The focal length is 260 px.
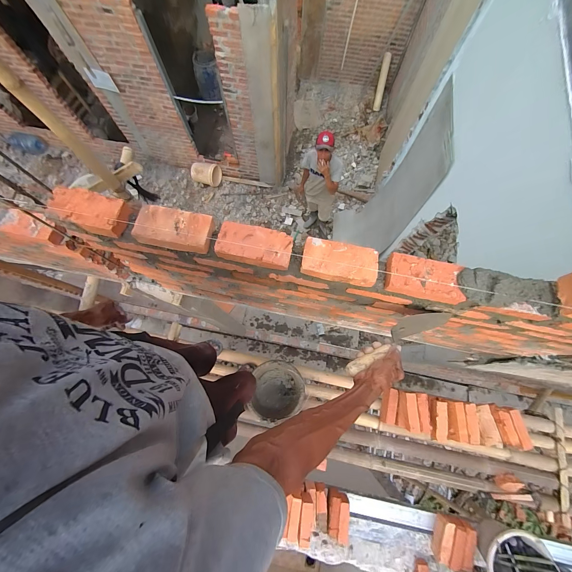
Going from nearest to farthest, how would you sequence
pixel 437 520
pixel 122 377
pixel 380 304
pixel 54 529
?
1. pixel 54 529
2. pixel 122 377
3. pixel 380 304
4. pixel 437 520

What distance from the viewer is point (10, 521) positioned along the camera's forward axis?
0.404 ft

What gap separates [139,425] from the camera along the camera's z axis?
222mm

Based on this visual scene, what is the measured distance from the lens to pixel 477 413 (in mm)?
1265

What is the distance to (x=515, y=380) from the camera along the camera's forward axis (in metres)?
2.006

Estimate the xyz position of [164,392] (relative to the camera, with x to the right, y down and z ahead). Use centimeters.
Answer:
(-13.6, 11.9, 29.5)

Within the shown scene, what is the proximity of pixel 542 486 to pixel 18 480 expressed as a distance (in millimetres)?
2083

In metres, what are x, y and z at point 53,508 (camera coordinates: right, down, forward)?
(-0.121, 0.116, 0.137)

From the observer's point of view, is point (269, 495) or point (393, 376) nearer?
point (269, 495)

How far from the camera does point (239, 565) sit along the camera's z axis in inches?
8.11

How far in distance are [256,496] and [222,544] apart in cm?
7.1

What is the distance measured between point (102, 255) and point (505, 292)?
120.6 centimetres

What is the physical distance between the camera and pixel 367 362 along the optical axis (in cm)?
56.0

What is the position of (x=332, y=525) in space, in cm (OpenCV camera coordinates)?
(21.0, 108.2, 118.3)

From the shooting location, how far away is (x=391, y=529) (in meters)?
1.306

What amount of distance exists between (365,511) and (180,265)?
1477 mm

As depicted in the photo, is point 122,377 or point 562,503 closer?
point 122,377

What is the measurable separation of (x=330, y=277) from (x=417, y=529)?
1.516m

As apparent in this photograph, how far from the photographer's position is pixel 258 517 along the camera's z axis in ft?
0.811

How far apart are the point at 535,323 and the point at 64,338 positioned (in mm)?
843

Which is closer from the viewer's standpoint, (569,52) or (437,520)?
(569,52)

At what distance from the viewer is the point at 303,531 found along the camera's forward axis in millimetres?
1119

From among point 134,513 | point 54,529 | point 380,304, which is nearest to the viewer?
point 54,529
